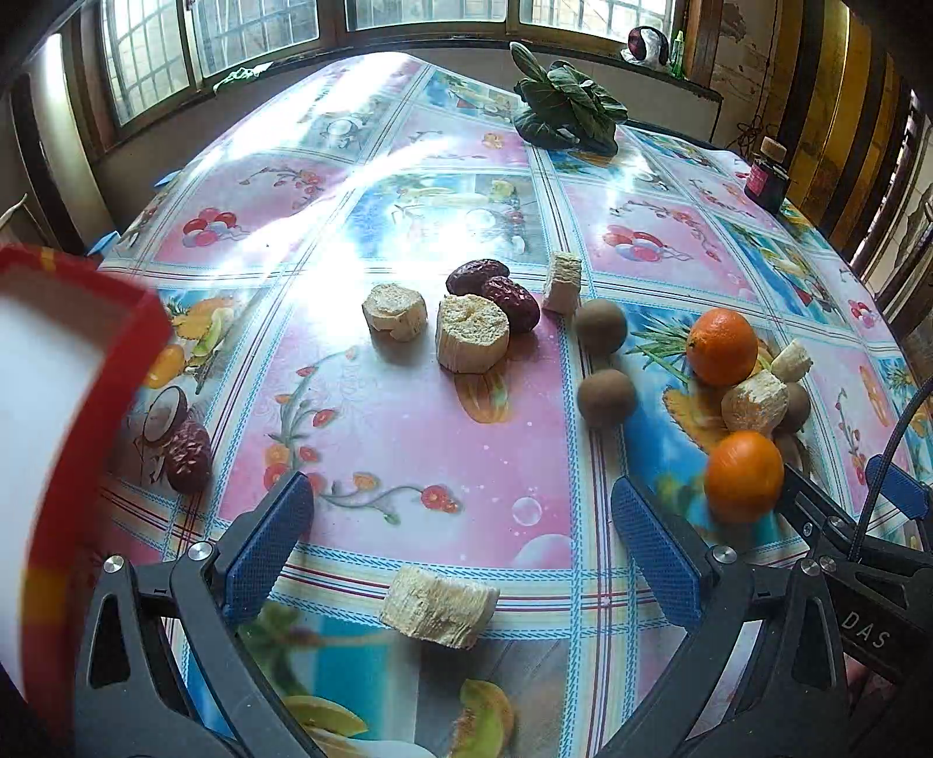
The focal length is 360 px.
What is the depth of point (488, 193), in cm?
22.8
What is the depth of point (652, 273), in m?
0.18
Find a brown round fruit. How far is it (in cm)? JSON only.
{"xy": [600, 325], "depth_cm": 13.5}
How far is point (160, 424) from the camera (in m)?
0.12
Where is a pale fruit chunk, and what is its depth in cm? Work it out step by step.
Location: (471, 322)
Edge pixels: (472, 294), (472, 373)
Size in pixels = 373 - 294 = 79 px
Physical size ~ 3.2 cm
Distance from the camera = focal length * physical size / size in pixels = 360 * 3.2 / 79 = 14.6 cm
